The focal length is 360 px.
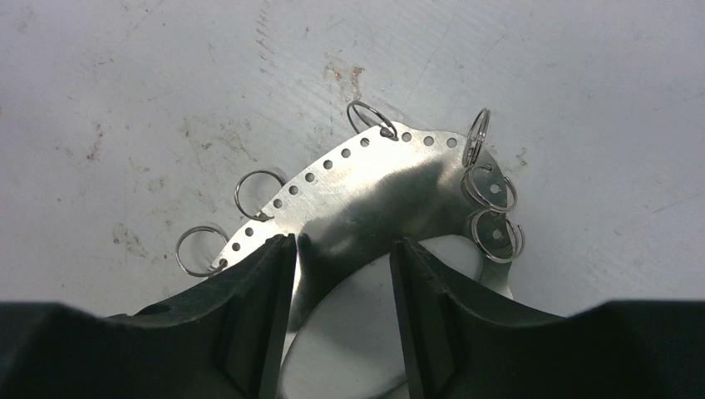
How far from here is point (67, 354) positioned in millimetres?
39

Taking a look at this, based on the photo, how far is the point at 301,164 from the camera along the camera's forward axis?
0.543 ft

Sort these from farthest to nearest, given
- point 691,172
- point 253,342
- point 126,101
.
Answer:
point 126,101 > point 691,172 > point 253,342

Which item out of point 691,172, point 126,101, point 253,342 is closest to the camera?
point 253,342

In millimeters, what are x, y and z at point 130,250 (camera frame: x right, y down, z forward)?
(-110, 26, 180)

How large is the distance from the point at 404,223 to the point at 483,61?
77 mm

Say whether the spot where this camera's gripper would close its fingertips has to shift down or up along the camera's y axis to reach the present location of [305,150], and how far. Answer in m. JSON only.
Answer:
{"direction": "up", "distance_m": 0.040}

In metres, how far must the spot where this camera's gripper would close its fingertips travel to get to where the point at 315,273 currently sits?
0.026

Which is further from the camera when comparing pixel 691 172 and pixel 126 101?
pixel 126 101

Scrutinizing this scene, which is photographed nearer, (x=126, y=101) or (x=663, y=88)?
(x=663, y=88)

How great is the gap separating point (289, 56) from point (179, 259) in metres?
0.111

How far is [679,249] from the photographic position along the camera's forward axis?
0.474 feet

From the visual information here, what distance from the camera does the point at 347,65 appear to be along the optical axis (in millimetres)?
161

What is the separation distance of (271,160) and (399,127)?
6.0 centimetres

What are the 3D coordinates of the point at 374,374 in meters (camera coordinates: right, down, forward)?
(0.011, 0.080, 0.164)

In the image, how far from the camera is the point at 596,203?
148 millimetres

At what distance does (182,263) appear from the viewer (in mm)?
176

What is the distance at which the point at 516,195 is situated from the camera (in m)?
0.153

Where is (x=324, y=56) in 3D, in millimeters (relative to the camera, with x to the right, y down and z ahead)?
(-11, -64, 162)

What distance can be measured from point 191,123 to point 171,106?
1.3 centimetres

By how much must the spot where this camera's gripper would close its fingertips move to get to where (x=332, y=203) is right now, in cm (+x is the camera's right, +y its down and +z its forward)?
(-0.5, -1.6, 1.5)

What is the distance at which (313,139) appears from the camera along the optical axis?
0.540 ft

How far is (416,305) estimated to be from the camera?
12.6cm

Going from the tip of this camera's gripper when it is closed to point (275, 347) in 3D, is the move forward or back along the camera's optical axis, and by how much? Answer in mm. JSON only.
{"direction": "back", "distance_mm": 21}

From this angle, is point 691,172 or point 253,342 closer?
point 253,342

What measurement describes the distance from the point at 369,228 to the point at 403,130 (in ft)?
0.150
